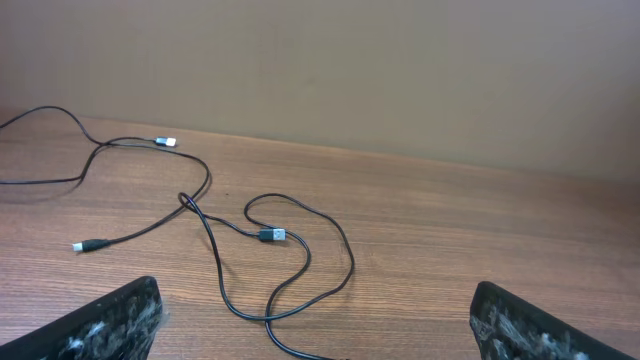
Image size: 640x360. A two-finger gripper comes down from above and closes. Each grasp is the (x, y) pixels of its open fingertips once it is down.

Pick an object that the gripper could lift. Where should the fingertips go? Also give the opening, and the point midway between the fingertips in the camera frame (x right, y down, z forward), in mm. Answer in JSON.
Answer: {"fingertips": [[267, 254], [272, 222]], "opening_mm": 56, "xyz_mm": [-58, 65, 374]}

